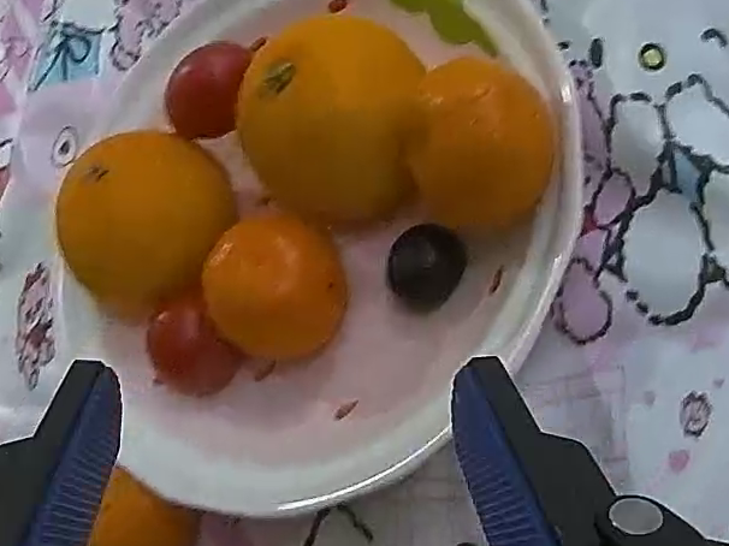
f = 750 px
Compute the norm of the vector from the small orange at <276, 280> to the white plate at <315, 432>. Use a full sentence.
The distance from the small orange at <276, 280> to the white plate at <315, 432> is 0.048m.
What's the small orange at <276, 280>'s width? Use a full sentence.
The physical width of the small orange at <276, 280> comes out to 0.042m.
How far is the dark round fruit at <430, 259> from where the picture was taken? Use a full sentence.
By my estimate, the dark round fruit at <430, 259> is 0.206m from the camera.
